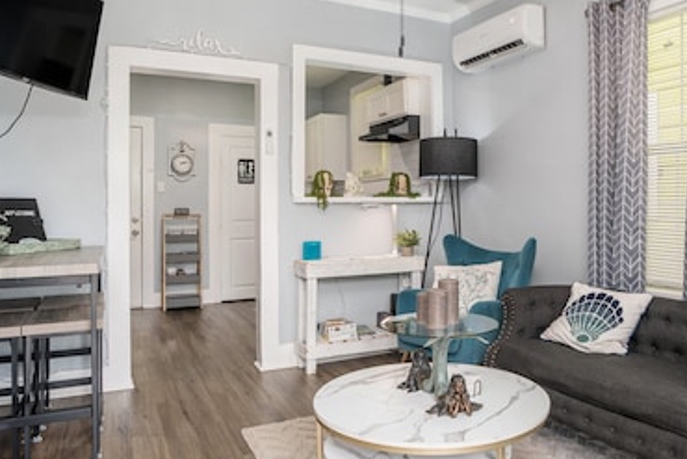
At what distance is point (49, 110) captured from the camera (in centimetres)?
386

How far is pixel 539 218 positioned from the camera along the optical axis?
12.6ft

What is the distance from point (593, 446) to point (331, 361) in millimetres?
2230

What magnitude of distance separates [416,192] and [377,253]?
0.64 meters

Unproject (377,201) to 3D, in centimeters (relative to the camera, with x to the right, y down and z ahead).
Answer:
(30, -22, 463)

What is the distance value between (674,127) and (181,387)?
135 inches

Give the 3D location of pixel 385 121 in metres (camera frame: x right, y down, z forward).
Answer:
(0.42, -1.04, 5.53)

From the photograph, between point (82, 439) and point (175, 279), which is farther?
point (175, 279)

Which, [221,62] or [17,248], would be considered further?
[221,62]

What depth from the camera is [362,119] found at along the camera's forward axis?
6.18 m

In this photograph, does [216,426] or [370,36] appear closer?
[216,426]

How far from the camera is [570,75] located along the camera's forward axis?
3544mm

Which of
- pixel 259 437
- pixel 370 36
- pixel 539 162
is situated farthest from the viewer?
pixel 370 36

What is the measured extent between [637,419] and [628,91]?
181 cm

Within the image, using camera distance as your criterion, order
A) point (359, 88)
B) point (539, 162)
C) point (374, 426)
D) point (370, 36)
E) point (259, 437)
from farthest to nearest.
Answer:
point (359, 88)
point (370, 36)
point (539, 162)
point (259, 437)
point (374, 426)

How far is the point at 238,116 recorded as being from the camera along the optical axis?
756 cm

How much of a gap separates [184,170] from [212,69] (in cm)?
338

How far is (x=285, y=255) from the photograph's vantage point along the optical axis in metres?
4.41

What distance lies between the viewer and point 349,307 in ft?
15.5

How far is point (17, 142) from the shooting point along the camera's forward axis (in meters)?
3.81

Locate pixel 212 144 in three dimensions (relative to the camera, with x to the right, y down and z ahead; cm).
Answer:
(-157, -106, 747)

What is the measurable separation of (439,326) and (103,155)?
2.76 meters

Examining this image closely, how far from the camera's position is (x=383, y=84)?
570 cm
